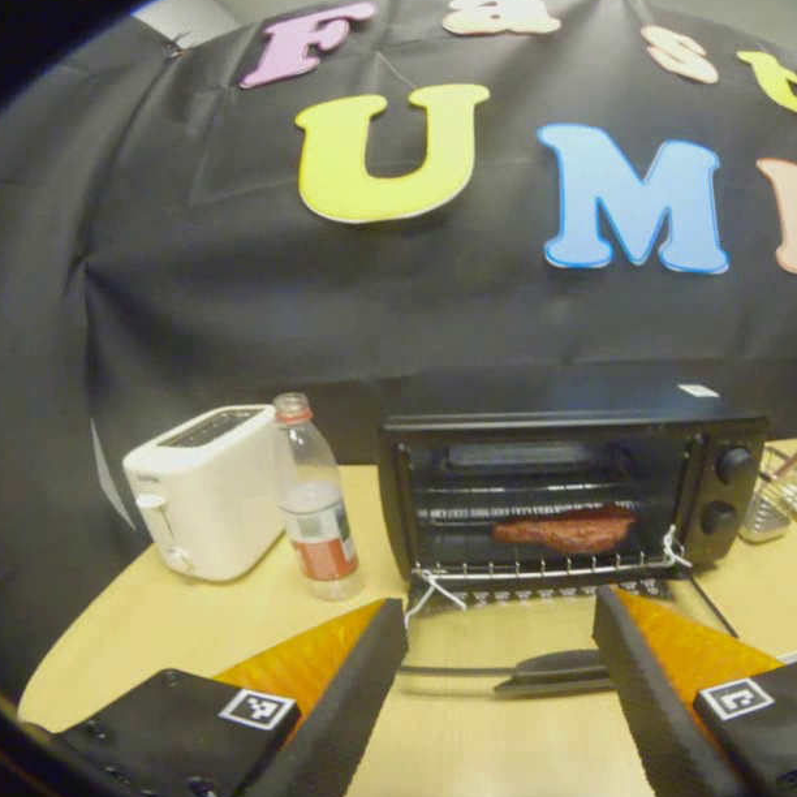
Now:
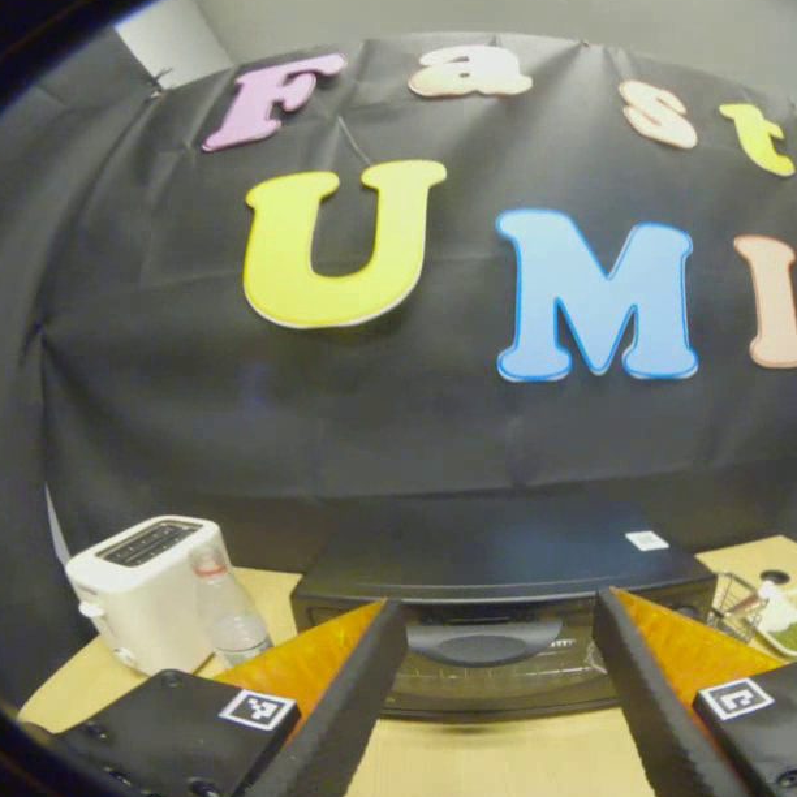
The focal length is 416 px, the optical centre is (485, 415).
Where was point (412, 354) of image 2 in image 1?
[462, 248]
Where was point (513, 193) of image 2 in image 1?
[551, 112]
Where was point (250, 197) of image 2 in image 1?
[299, 119]
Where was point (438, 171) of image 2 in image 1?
[481, 92]
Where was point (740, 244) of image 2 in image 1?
[763, 165]
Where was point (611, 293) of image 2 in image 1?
[646, 196]
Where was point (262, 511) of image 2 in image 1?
[320, 395]
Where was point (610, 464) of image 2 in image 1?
[650, 350]
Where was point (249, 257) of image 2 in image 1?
[303, 166]
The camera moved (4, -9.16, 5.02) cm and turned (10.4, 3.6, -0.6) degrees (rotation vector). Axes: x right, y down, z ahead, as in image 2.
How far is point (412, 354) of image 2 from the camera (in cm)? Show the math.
In image 1: (462, 248)
Lens distortion: too large to triangulate
Depth ~ 62.6 cm
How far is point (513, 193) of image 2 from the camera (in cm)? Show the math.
In image 1: (551, 112)
Lens distortion: too large to triangulate
Depth ~ 63.4 cm
